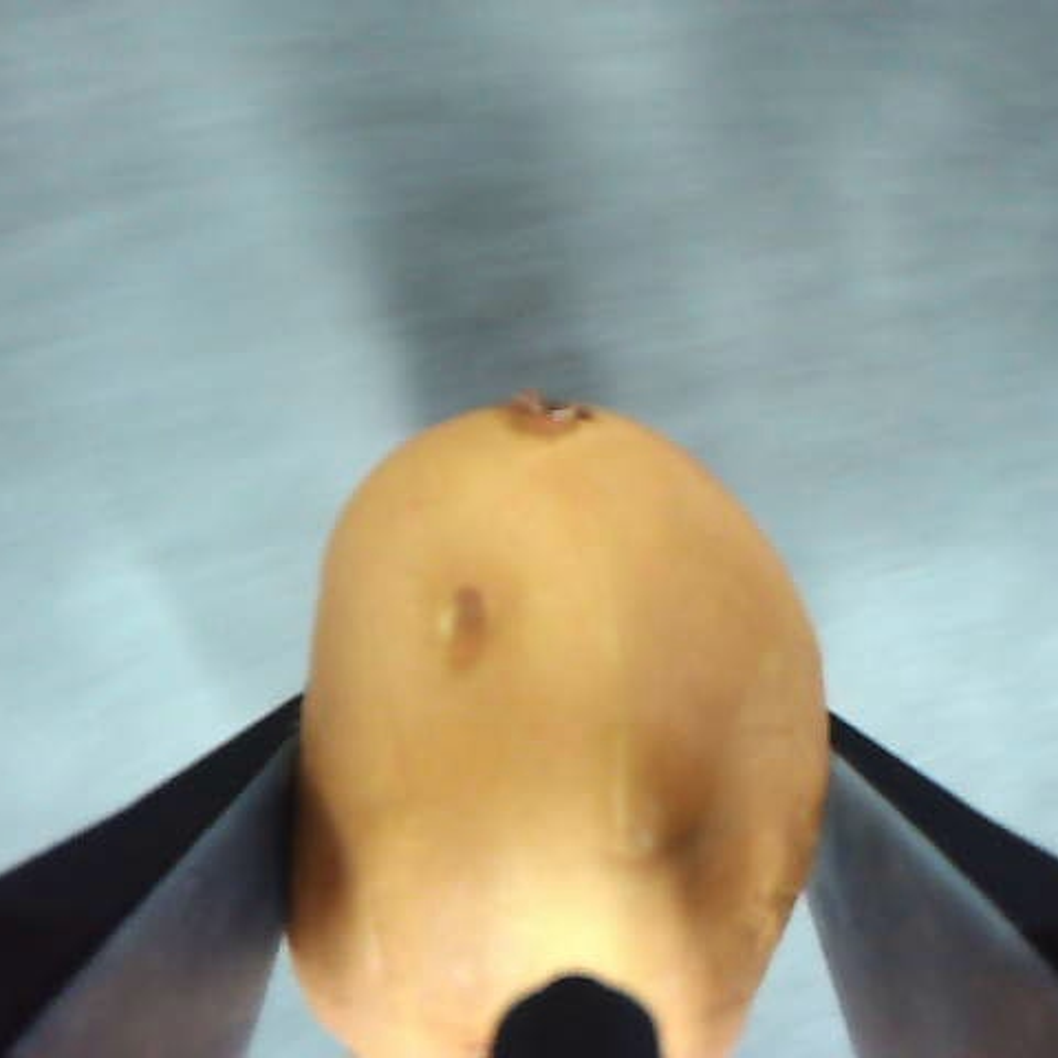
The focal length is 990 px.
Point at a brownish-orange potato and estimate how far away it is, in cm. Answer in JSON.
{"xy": [563, 770], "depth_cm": 8.0}
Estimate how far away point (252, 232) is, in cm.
15.9
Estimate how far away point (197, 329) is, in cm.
16.7
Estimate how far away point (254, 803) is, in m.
0.10
